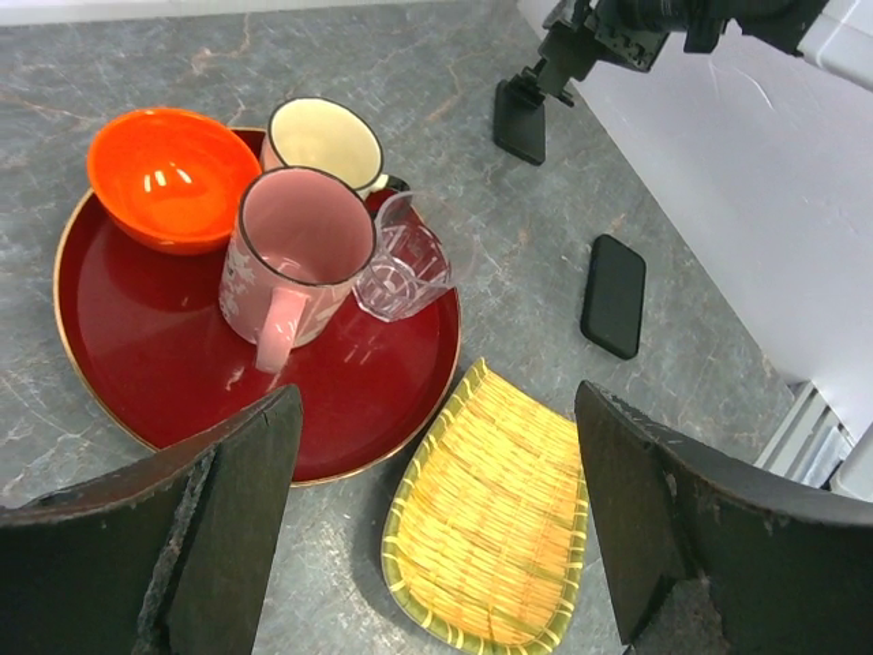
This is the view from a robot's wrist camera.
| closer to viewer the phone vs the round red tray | the round red tray |
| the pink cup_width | 77 millimetres |
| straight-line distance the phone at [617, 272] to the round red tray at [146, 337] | 492 millimetres |
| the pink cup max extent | 135 millimetres |
